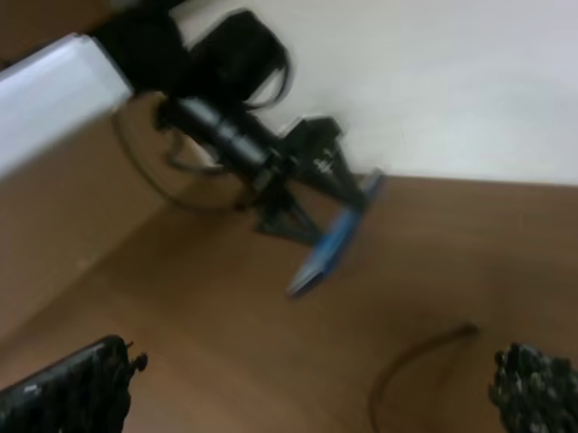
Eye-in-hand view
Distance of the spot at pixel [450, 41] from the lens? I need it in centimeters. Around 48.3 centimeters.
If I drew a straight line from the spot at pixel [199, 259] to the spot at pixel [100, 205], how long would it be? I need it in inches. That's roughly 13.7 inches.
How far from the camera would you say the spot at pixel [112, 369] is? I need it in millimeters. 90 millimeters from the camera.
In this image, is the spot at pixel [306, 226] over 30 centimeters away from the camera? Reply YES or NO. YES
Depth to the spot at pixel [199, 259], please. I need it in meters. 0.776 meters.
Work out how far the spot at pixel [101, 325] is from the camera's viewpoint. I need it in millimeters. Looks like 744 millimeters.
